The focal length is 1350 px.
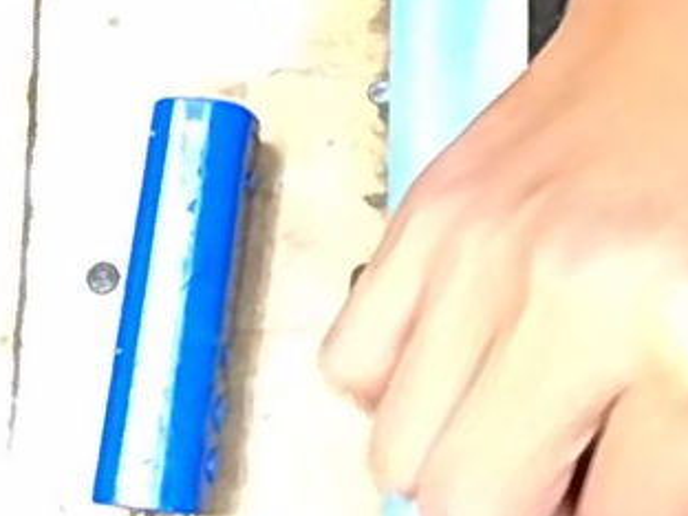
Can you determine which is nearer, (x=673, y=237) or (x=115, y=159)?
(x=673, y=237)

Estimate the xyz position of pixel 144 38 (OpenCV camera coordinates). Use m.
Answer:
(-0.069, -0.076, 0.468)

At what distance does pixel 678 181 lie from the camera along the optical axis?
0.769 ft

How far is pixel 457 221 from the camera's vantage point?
9.92 inches

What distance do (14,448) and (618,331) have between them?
10.31 inches

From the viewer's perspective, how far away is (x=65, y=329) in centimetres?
44.7

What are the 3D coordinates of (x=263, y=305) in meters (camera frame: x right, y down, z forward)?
(-0.026, 0.015, 0.445)

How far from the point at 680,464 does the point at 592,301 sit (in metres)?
0.03

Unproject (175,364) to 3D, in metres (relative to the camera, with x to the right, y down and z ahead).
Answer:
(-0.051, 0.032, 0.414)

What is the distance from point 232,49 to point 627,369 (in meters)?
0.27

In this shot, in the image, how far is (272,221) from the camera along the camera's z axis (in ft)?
1.48

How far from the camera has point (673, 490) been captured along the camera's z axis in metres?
0.23

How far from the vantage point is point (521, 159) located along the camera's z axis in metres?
0.25

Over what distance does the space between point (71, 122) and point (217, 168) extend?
0.218 ft

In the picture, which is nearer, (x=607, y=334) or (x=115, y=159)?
(x=607, y=334)

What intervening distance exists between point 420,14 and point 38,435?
0.592ft

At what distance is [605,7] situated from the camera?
10.43 inches

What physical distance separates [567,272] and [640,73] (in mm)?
46

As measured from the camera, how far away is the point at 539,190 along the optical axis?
0.24 m

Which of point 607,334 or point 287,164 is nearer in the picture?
point 607,334

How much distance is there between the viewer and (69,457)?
435mm
